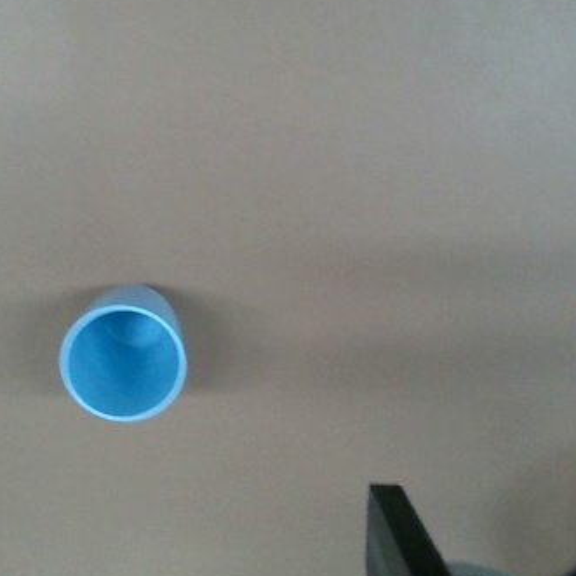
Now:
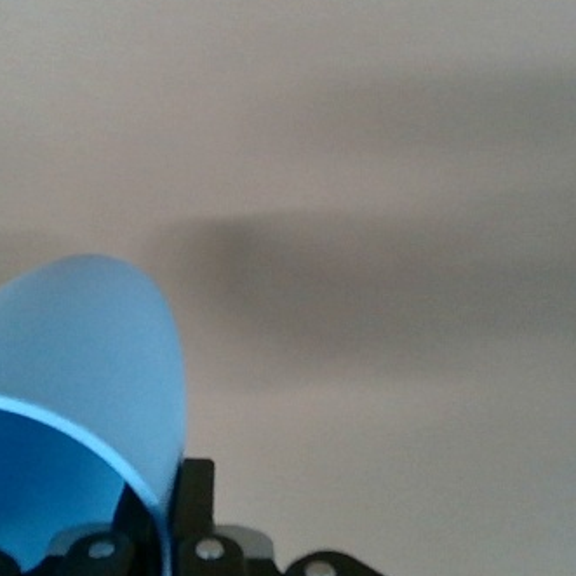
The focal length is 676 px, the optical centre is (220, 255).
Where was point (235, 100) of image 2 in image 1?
[69, 203]
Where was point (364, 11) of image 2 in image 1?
[142, 160]
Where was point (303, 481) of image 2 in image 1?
[106, 452]
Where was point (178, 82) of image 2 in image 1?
[37, 190]
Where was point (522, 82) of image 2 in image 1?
[230, 205]
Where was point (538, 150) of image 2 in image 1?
[241, 243]
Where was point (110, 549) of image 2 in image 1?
on the gripper
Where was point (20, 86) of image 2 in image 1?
out of view
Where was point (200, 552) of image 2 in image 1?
on the gripper
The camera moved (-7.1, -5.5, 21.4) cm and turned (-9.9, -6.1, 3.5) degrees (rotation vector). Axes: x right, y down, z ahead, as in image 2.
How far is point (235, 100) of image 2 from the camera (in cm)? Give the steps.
Same point in image 1: (69, 203)
Lens distortion: small
With the camera's turn undone = (69, 203) rotated by (9.9, 6.1, -3.5) degrees = (134, 92)
Parallax in x = 134 - 235 = -101 px
Pixels from centre = 134 - 220 = -86 px
Depth = (focal length * move right - pixels from centre * move ahead) / parallax = (676 * (-7.1) - (-86) * 21.4) / (-101) = (-4799.6 - (-1840.4)) / (-101) = -2959.2 / (-101) = 29.3 cm
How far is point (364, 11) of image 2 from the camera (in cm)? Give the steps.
Same point in image 1: (142, 160)
Lens distortion: small
With the camera's turn undone = (142, 160) rotated by (9.9, 6.1, -3.5) degrees = (203, 41)
Parallax in x = 203 - 364 = -161 px
Pixels from centre = 203 - 220 = -17 px
Depth = (focal length * move right - pixels from centre * move ahead) / parallax = (676 * (-7.1) - (-17) * 21.4) / (-161) = (-4799.6 - (-363.8)) / (-161) = -4435.8 / (-161) = 27.6 cm
